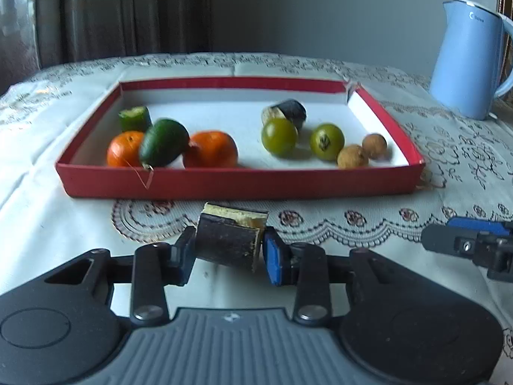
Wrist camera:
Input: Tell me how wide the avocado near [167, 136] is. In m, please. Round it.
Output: Close to 0.04 m.
